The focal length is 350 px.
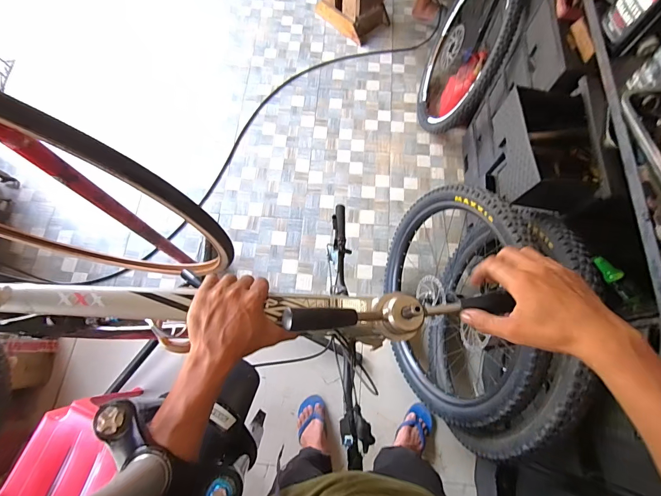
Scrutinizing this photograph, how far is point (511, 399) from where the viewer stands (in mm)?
831

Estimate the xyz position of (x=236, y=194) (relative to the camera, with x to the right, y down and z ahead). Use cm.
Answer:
(-44.8, -25.3, 164.4)

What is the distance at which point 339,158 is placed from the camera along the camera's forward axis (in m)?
1.721

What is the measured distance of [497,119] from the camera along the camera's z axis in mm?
1010

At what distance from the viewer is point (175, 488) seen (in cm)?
39.4

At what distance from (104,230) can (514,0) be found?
188.1cm

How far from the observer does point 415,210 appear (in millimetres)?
1239

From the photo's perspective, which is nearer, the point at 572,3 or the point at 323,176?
the point at 572,3

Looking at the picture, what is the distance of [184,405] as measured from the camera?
0.399 m

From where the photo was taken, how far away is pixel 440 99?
5.720 ft

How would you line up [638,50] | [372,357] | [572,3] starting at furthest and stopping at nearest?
[372,357] → [572,3] → [638,50]

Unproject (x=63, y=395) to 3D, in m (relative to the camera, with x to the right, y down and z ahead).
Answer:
(-1.063, 0.587, 1.374)

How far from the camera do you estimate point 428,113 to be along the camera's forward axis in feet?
5.820

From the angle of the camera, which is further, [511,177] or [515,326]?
[511,177]

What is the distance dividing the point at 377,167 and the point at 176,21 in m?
1.540

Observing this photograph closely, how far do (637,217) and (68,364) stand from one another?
1868mm

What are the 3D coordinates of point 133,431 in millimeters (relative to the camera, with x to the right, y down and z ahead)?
(-215, 201, 377)

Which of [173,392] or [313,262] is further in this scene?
[313,262]

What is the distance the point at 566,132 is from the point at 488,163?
15.11 inches

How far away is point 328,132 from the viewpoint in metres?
1.767

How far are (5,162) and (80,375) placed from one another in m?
1.114

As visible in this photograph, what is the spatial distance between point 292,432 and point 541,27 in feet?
5.292

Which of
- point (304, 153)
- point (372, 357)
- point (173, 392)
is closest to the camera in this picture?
point (173, 392)
